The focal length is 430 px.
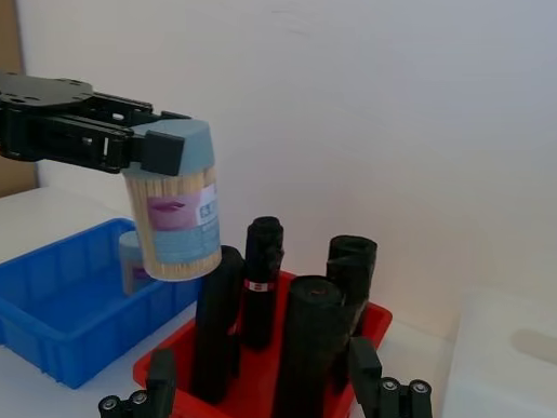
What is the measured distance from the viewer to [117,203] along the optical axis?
0.80 metres

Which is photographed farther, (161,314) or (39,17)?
(39,17)

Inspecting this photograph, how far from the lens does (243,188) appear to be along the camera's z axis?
0.65 metres

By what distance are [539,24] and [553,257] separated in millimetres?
243

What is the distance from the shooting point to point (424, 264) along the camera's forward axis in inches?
21.77

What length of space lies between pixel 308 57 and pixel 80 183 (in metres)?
0.54

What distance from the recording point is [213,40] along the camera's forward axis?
1.978 feet

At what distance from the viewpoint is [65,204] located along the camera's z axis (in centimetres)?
80.7

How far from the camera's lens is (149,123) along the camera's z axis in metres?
0.23

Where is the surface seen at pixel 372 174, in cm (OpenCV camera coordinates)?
(11.9, -4.4, 55.1)

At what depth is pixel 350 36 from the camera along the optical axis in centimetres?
51.6

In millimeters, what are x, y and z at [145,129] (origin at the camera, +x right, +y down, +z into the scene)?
(-69, -41, 217)

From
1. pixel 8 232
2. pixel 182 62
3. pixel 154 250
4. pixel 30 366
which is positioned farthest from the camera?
pixel 8 232

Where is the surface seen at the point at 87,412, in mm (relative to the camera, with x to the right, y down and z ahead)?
(-184, 196, 391)

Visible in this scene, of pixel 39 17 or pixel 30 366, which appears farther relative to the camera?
pixel 39 17

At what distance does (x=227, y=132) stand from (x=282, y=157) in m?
0.10

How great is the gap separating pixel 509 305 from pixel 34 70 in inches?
34.37

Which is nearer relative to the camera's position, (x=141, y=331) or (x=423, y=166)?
(x=141, y=331)

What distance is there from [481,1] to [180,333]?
0.45 meters

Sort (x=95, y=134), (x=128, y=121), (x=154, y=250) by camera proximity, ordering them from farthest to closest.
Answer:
(x=128, y=121), (x=154, y=250), (x=95, y=134)

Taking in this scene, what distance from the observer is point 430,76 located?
48.7 cm

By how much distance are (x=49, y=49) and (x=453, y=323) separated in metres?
0.81

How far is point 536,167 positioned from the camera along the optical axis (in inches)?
18.31
